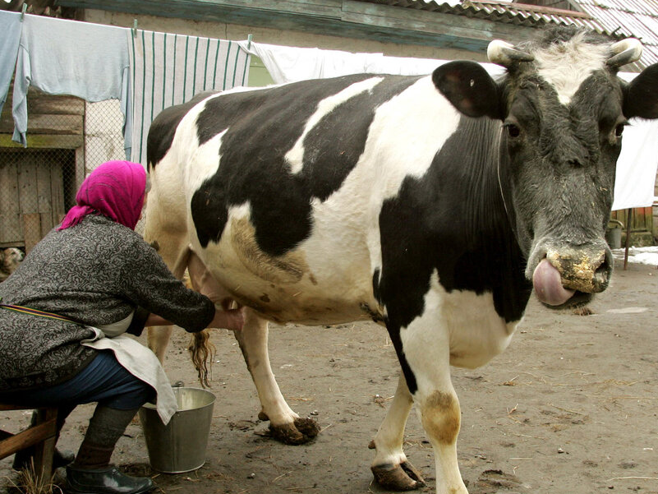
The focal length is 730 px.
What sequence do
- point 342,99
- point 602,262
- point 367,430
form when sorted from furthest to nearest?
1. point 367,430
2. point 342,99
3. point 602,262

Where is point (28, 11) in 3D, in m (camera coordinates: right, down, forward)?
(-3.62, -2.84, 8.94)

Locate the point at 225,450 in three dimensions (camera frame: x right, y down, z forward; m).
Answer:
(-0.55, 1.07, 3.84)

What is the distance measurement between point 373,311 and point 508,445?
1.32 m

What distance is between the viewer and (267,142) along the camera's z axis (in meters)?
3.40

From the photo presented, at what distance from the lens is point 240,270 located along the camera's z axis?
3.49m

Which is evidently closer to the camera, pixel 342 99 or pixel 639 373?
pixel 342 99

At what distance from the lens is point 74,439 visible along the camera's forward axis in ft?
13.2

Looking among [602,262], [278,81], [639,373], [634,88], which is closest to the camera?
[602,262]

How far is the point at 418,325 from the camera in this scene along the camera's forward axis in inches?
107

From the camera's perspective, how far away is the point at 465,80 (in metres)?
2.55

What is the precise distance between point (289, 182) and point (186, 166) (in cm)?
94

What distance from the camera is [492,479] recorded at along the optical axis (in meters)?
3.35

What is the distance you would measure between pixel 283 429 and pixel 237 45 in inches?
162

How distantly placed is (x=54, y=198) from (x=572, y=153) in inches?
266

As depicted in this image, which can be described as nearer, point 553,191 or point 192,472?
point 553,191

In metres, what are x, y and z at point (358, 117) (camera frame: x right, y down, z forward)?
(0.13, -0.55, 3.13)

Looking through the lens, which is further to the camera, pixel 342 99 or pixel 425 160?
pixel 342 99

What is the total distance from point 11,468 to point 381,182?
2280 mm

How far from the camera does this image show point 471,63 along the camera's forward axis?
2.48m

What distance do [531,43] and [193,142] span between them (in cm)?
200

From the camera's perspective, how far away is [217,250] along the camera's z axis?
3613mm

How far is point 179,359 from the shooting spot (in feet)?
18.9
